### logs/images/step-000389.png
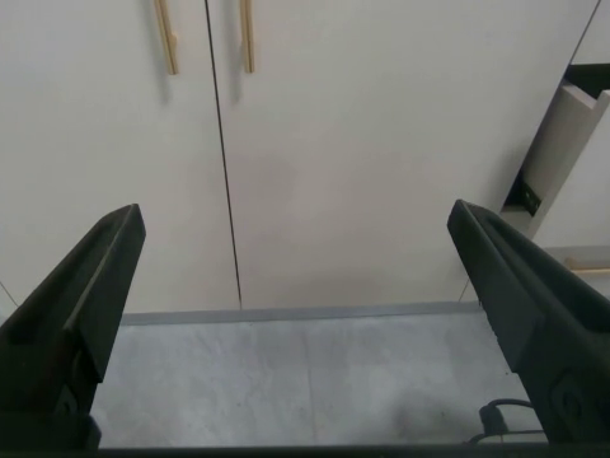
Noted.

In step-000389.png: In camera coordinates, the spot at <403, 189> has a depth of 53.3 centimeters.
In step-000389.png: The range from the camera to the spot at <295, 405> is 67.1 centimeters.
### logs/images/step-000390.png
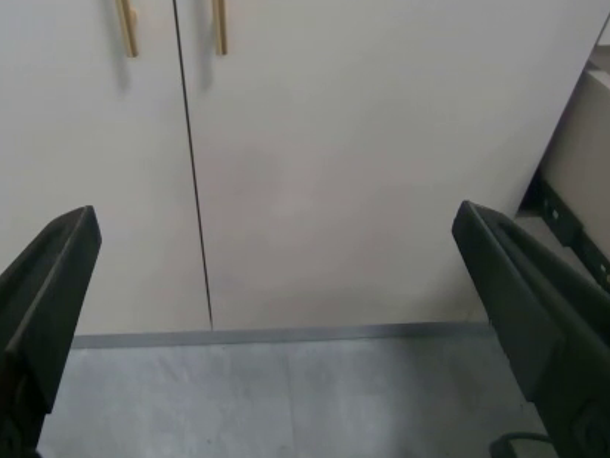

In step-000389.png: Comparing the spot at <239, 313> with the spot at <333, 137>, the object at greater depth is the spot at <239, 313>.
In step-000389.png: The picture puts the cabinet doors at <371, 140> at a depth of 47.8 centimeters.
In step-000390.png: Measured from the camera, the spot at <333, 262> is 59.9 centimeters away.
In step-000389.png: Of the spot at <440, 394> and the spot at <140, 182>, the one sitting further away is the spot at <440, 394>.
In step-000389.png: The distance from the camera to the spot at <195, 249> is 57.4 centimeters.
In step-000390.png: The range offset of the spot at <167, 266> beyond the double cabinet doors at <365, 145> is 8.3 centimeters.
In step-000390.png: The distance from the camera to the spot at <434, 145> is 50.1 centimeters.
